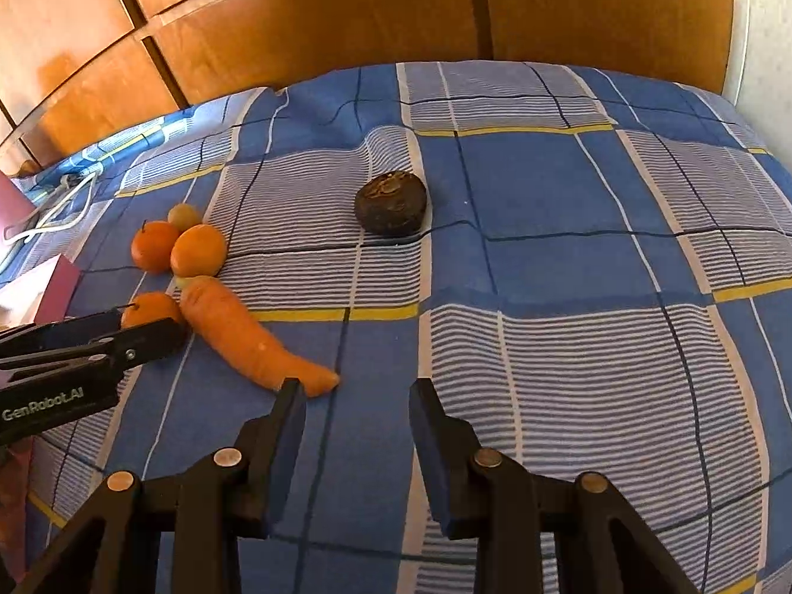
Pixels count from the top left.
The physical width of the dark fruit comes out to 4 cm.
The picture puts the dark fruit at a depth of 20 cm.
